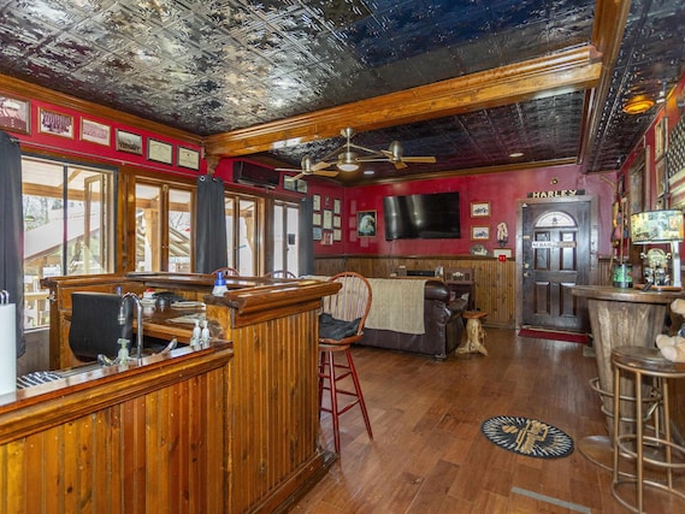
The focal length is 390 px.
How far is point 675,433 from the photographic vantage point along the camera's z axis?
102 inches

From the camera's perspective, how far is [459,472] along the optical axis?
224 centimetres

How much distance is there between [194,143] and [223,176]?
648 millimetres

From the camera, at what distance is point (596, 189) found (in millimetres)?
6067

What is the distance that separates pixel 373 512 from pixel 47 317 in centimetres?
364

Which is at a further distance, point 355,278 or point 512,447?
point 355,278

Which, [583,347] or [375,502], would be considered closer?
[375,502]

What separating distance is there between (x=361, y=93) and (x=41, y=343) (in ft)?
12.6

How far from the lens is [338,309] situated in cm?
303

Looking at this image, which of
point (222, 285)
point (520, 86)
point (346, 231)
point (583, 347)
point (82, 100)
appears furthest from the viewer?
point (346, 231)

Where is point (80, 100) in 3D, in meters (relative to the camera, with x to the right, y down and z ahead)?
(-2.53, -1.51, 3.70)

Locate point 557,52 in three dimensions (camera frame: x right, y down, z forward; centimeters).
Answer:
(157, -149, 287)

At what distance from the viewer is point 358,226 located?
8306 mm

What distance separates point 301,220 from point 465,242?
3.00 meters

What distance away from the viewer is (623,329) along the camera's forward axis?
2.49 metres

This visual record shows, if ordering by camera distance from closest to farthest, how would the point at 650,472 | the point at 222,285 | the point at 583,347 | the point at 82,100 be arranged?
the point at 222,285 < the point at 650,472 < the point at 82,100 < the point at 583,347

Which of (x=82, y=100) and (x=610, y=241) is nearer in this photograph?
(x=82, y=100)

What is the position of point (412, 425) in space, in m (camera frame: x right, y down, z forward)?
(0.50, 1.22, 2.82)

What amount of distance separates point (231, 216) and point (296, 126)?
2.04 meters

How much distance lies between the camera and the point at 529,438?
2638 millimetres

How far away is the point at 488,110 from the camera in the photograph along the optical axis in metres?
4.04

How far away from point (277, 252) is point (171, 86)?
11.6ft

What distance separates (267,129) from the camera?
4545mm
